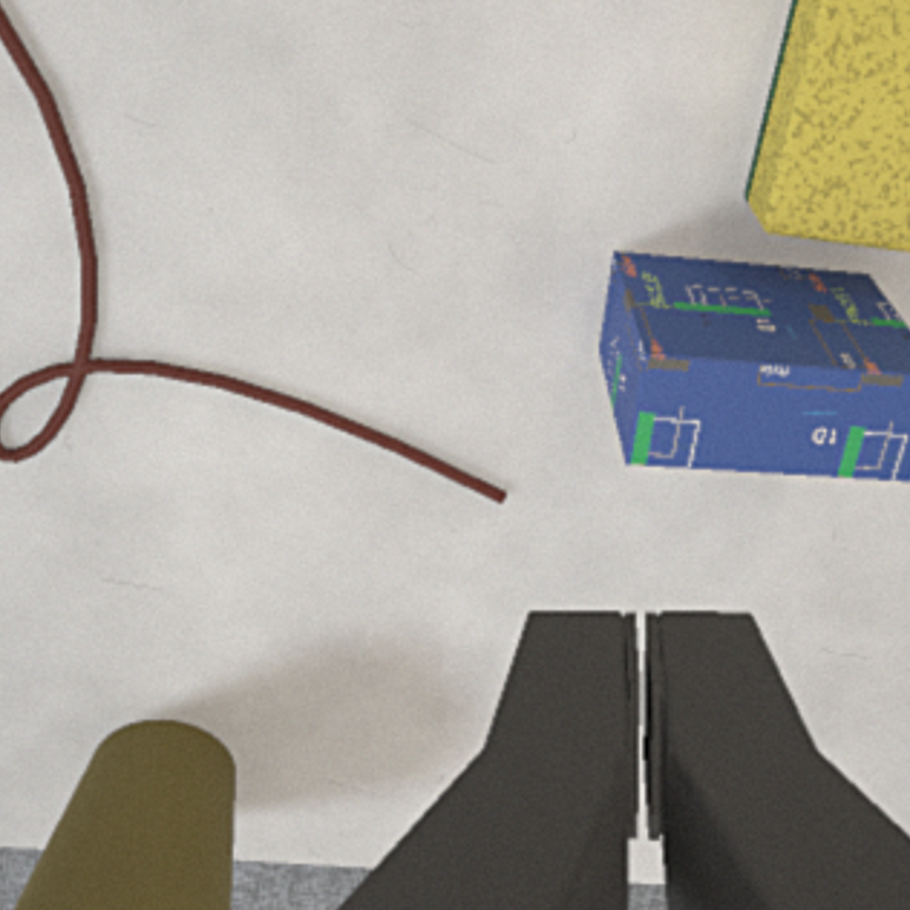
Compared with the fingertips, the box at (x=761, y=370) sits off to the side by 4.4 centimeters to the right.
The lateral shift required before the jaws line up with the cup at (x=131, y=876) is 16.9 centimeters to the left.
The sponge at (x=885, y=79) lies to the gripper's right.
The along-axis distance from the fingertips to the cup at (x=131, y=876) works out to 26.6 centimeters.
The point at (x=522, y=156) lies roughly 30.9 centimeters from the fingertips.
